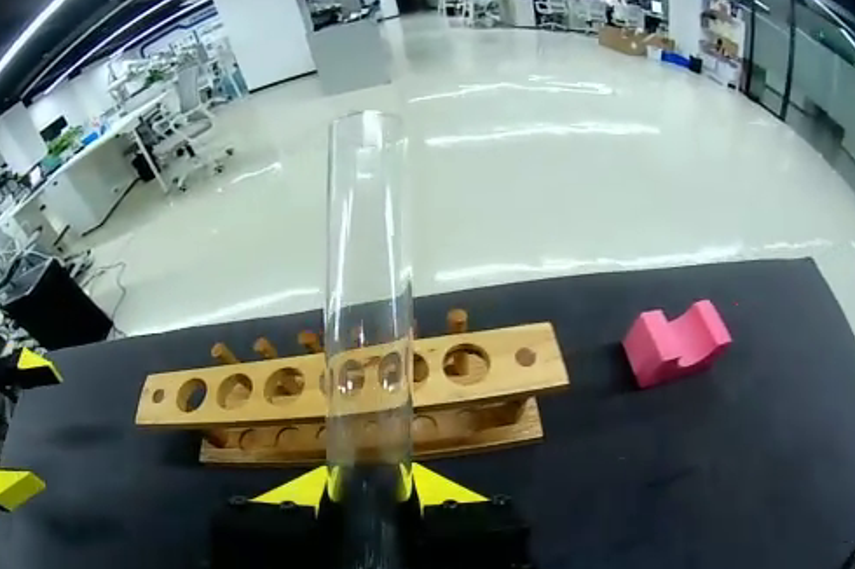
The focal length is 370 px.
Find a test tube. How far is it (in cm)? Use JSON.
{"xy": [370, 316], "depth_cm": 9.7}
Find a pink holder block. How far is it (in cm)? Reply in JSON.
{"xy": [665, 348], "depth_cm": 19.0}
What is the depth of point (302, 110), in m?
2.939
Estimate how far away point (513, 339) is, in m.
0.167
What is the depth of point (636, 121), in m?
2.016
